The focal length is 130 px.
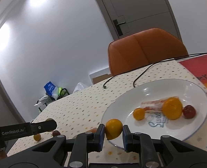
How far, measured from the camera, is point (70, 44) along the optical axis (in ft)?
5.90

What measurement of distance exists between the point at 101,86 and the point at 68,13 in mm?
1560

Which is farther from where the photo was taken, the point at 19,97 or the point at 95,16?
the point at 19,97

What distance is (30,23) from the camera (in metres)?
1.76

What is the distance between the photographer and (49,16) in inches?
66.04

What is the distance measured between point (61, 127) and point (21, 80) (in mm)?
2396

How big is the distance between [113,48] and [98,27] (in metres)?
1.13

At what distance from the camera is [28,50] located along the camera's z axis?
1949 millimetres

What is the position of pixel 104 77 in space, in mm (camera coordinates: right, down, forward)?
(14, -90, 1841)

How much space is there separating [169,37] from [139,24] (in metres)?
1.00

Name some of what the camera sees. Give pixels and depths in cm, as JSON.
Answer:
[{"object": "small yellow fruit", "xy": [139, 114], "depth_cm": 24.8}, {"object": "dark red fruit", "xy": [189, 112], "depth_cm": 18.1}, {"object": "small yellow-orange fruit", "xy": [113, 129], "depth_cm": 12.3}, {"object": "peeled pink segment", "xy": [152, 104], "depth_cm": 25.1}]

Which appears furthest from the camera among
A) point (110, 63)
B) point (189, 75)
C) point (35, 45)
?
point (35, 45)

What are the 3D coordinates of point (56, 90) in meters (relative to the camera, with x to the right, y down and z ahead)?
(-0.756, 0.098, 1.996)

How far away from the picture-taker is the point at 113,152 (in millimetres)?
209

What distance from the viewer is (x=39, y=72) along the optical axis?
81.62 inches

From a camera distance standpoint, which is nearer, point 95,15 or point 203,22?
point 203,22

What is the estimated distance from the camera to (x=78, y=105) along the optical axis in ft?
1.58

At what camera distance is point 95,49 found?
177.5cm
